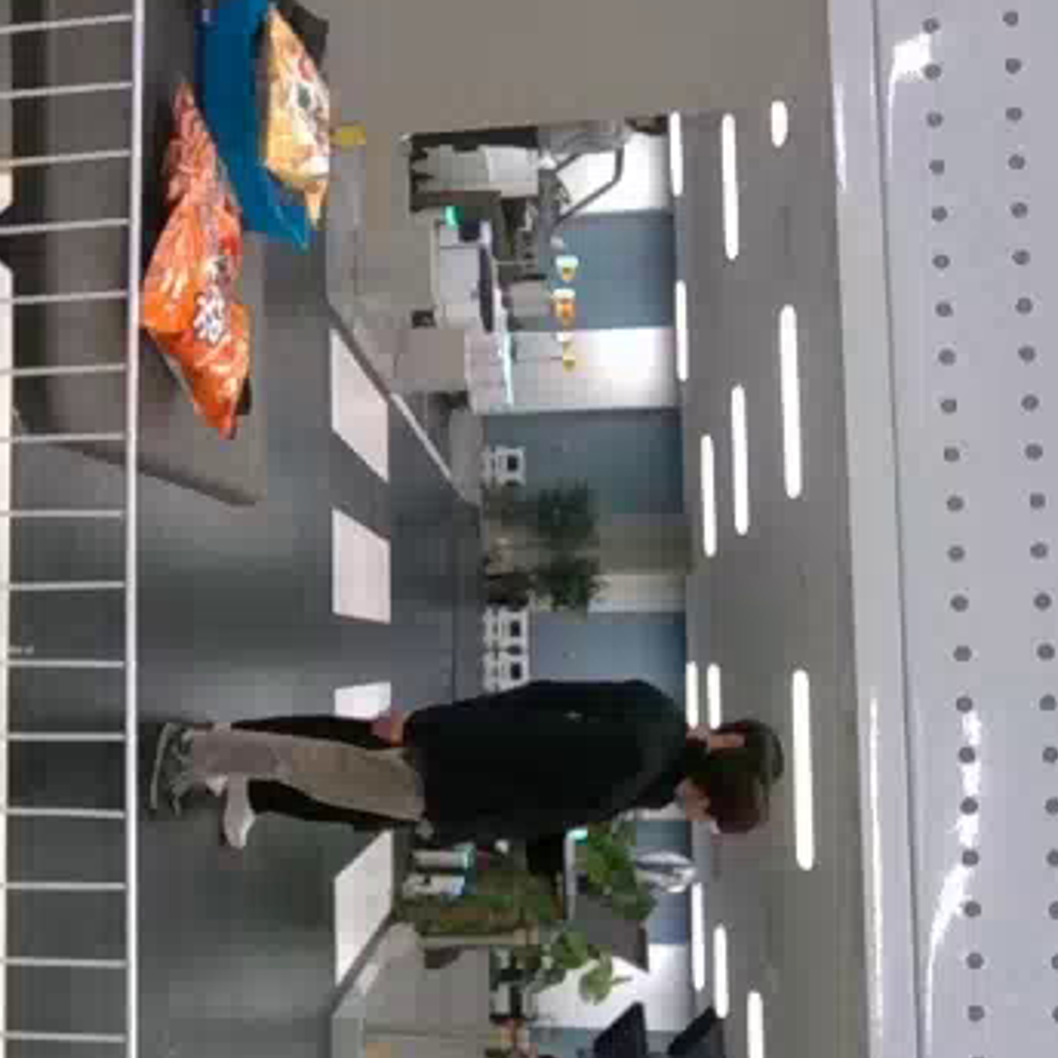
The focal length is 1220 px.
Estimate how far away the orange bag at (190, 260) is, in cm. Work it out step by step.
Physical span ≈ 33.2 cm
Edges: (177, 103), (204, 416)
Apparent span = √((204 − 177)² + (416 − 103)²) = 314 px
Distance = focal length × physical span / apparent span = 1220 × 33.2 / 314 = 129.0 cm
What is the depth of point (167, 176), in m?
1.25
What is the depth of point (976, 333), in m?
0.38
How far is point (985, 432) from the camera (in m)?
0.38
